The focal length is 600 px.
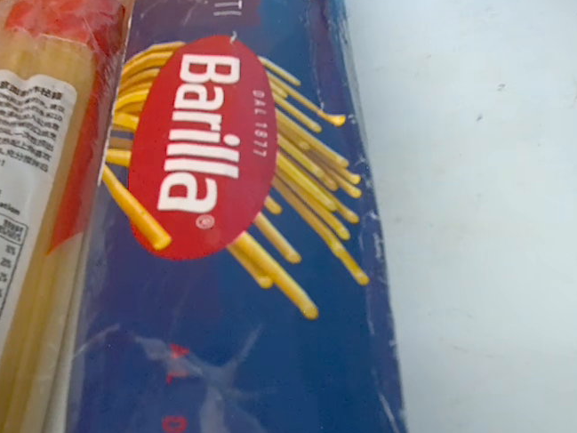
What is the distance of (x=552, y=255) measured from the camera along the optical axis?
0.516 feet

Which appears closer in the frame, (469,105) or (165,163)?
(165,163)

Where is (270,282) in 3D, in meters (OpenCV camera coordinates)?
(-0.003, 0.010, 0.092)

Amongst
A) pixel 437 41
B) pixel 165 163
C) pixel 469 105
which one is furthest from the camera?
pixel 437 41

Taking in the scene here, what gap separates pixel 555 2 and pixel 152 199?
0.618 ft

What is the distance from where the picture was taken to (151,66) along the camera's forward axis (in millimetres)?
144

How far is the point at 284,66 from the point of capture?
14.6 centimetres

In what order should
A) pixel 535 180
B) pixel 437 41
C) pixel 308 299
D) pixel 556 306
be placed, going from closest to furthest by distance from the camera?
pixel 308 299 → pixel 556 306 → pixel 535 180 → pixel 437 41

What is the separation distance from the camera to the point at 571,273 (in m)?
0.153

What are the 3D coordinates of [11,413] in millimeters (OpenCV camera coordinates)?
(-61, 41, 125)

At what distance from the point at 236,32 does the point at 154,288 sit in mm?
88

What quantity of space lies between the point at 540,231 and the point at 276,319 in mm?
101

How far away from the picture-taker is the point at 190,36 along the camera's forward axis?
0.516ft

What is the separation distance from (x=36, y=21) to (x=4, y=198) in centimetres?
9.3

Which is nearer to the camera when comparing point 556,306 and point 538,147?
point 556,306

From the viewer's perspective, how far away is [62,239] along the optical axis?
0.160m

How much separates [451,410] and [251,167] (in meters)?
0.068

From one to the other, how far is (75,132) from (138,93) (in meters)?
0.062

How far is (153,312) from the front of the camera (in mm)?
87

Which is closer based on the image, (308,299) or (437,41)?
(308,299)

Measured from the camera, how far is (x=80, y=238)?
166mm

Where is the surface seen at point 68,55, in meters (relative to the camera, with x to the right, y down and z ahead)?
(-0.078, -0.052, 0.208)

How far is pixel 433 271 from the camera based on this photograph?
0.521ft
